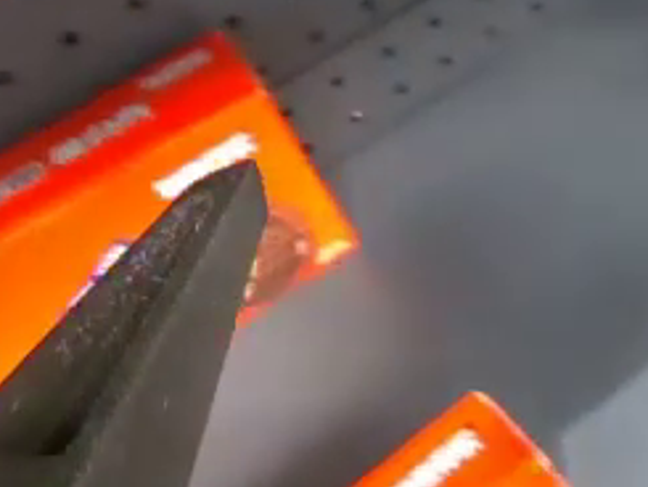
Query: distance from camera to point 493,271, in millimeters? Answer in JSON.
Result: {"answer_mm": 342}
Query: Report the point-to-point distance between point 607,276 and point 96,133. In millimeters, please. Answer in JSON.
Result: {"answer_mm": 185}
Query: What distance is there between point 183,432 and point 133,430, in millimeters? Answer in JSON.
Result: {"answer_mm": 12}
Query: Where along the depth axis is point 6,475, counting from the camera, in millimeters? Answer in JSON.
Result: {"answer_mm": 80}
